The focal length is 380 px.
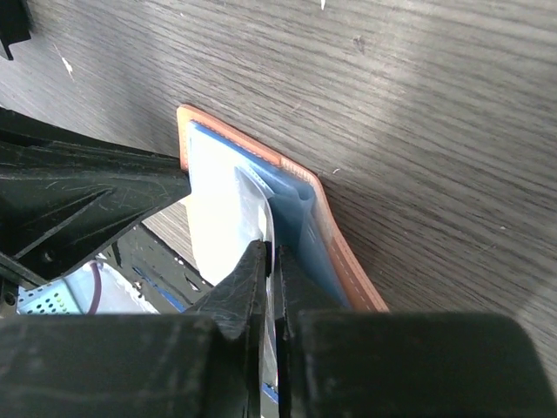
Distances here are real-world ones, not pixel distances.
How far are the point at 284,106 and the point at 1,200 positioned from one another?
119 mm

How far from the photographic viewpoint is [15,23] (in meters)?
0.230

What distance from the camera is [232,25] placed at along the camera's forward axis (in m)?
0.125

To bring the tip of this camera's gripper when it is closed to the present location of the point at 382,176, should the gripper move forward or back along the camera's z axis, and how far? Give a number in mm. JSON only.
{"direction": "back", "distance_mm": 36}

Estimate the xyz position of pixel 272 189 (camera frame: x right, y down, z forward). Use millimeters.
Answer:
(-2, -7, 141)

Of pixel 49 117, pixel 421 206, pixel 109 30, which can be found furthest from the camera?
pixel 49 117

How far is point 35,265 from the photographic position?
0.540 feet

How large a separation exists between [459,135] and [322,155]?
4.5 cm

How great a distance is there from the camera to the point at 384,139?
10.7 centimetres

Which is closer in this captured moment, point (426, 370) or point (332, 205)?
point (426, 370)

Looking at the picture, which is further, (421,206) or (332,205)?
(332,205)

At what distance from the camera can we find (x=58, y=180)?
0.500 feet

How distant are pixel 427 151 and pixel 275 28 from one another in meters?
0.059

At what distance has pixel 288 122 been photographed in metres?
0.129

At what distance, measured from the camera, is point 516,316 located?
0.105m

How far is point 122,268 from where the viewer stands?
350 millimetres

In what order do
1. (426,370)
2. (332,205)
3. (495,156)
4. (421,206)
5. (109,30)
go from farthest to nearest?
(109,30)
(332,205)
(421,206)
(495,156)
(426,370)

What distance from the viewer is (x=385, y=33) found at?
9.3 centimetres

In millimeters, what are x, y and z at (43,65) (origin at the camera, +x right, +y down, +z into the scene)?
(-164, -99, 260)

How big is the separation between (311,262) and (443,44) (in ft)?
0.262

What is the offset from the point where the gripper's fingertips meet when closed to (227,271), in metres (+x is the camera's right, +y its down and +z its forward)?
(-0.024, 0.016, 0.050)

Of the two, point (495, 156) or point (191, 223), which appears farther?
point (191, 223)

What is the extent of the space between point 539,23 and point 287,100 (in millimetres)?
71

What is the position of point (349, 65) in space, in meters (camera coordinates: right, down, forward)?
(0.020, -0.039, 0.104)

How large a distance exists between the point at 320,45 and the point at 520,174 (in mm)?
62

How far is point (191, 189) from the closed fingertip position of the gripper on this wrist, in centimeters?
5.8

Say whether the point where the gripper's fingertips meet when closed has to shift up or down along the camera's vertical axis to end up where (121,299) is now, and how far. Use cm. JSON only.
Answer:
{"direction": "down", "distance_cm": 8.3}
